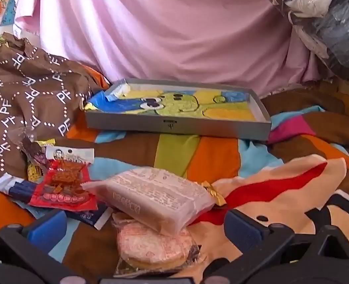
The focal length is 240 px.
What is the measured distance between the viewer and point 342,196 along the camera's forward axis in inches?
8.57

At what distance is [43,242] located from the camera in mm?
89

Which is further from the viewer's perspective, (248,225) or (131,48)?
(131,48)

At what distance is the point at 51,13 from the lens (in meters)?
0.614

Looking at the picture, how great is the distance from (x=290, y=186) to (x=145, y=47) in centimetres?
52.0

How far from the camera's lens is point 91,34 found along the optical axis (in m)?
0.626

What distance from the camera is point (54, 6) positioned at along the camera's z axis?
0.611m

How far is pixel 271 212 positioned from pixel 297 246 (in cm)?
19.2

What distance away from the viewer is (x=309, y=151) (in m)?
0.348

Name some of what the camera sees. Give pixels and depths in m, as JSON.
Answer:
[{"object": "tray", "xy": [176, 125], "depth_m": 0.428}, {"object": "red packet", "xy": [65, 188], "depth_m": 0.287}, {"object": "pink sheet", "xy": [160, 7], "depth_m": 0.630}, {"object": "round wrapped biscuit", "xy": [155, 248], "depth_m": 0.205}, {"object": "pink block", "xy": [153, 200], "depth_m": 0.242}]

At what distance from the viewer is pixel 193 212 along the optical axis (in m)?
0.244

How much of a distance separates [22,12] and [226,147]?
0.747 metres

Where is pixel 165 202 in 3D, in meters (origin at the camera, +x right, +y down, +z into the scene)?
(-0.008, 0.060, 0.242)

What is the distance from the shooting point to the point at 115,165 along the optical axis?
37.9 centimetres

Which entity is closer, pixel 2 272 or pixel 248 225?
pixel 2 272

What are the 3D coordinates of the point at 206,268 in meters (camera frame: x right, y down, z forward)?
(0.033, 0.119, 0.209)

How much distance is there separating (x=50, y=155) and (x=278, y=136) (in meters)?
0.395

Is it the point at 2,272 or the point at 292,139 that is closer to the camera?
the point at 2,272
